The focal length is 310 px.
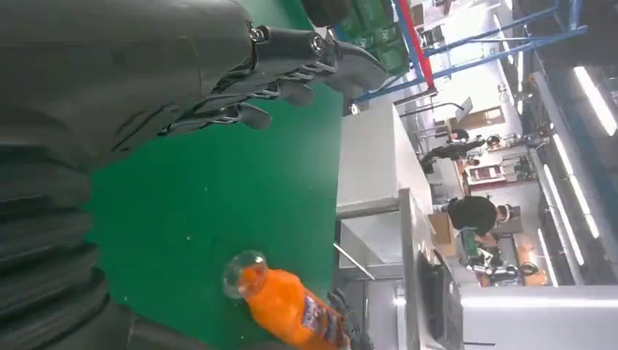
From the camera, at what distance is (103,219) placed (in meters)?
0.269

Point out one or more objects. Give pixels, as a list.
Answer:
- orange bottle [288, 307]
